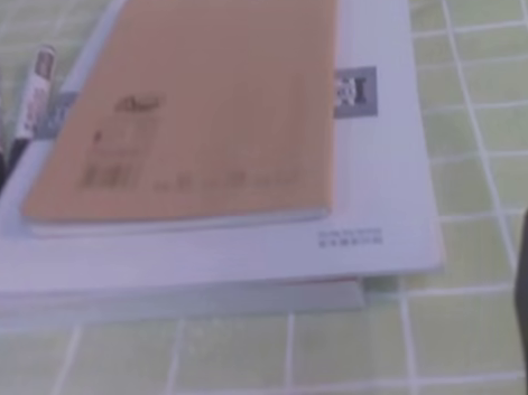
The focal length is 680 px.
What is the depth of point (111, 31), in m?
0.425
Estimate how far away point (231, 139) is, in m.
0.330
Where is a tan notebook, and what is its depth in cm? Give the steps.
Location: (198, 123)
Edge pixels: (69, 112), (333, 98)
Apparent span = √((333 − 69)² + (112 − 98)²) = 264 px
Physical span ≈ 14.1 cm
Distance = focal length × physical span ÷ apparent span = 680 × 14.1 ÷ 264 = 36.3 cm
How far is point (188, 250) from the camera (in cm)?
29.0
